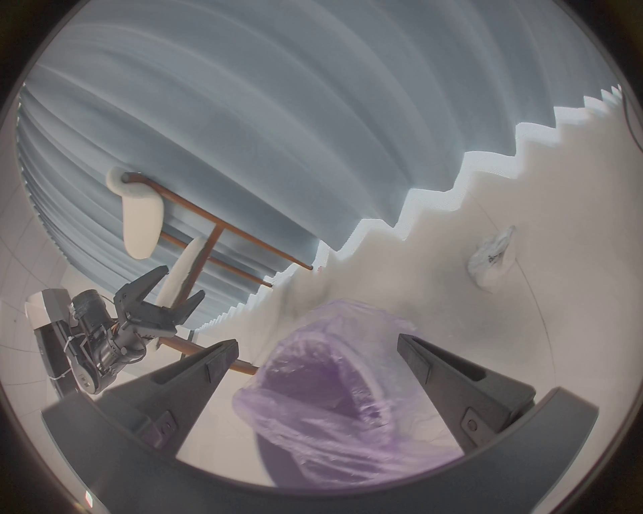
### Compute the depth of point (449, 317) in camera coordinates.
The camera is 0.278 metres from point (449, 317).

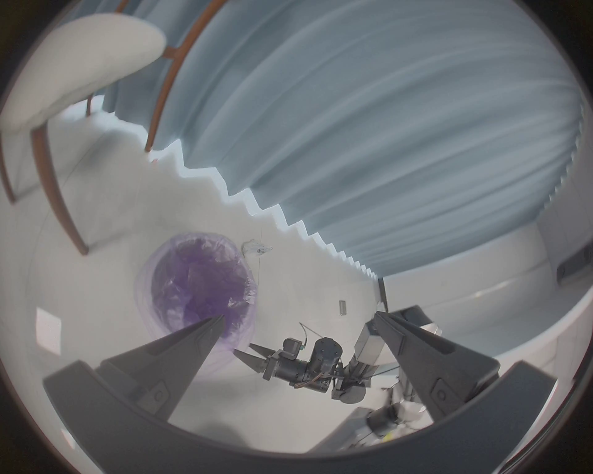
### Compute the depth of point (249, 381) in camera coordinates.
The camera is 0.458 metres from point (249, 381).

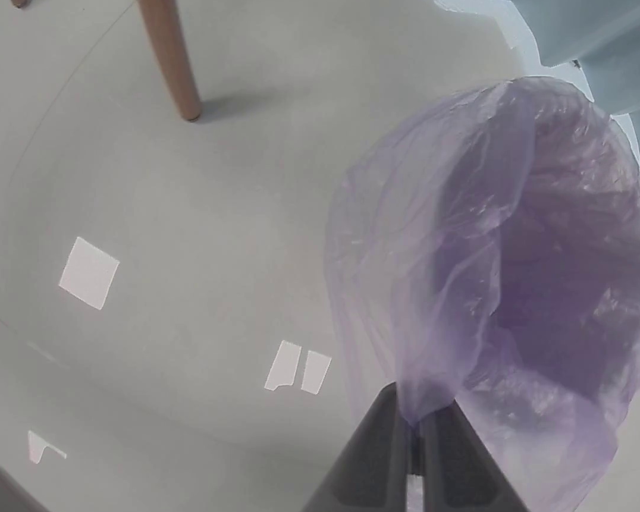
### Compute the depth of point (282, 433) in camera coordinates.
The camera is 0.350 metres from point (282, 433).

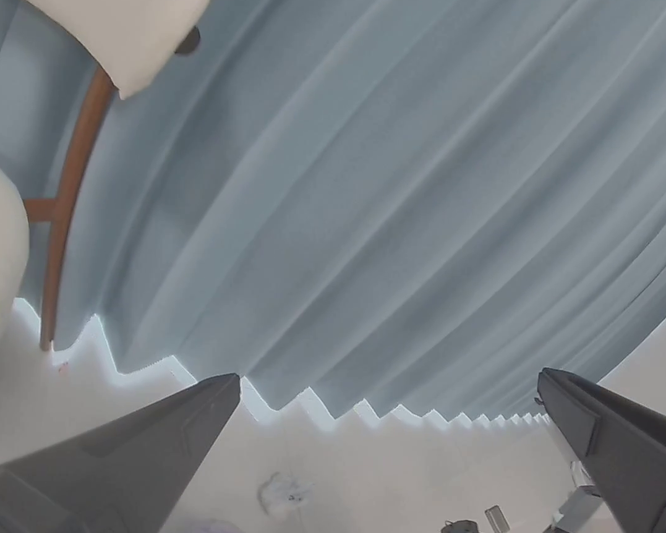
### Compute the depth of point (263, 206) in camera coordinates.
The camera is 0.511 metres from point (263, 206).

